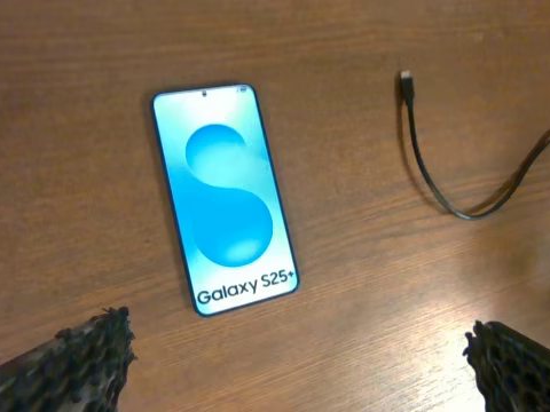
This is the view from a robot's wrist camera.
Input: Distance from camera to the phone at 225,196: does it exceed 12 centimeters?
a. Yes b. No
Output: a
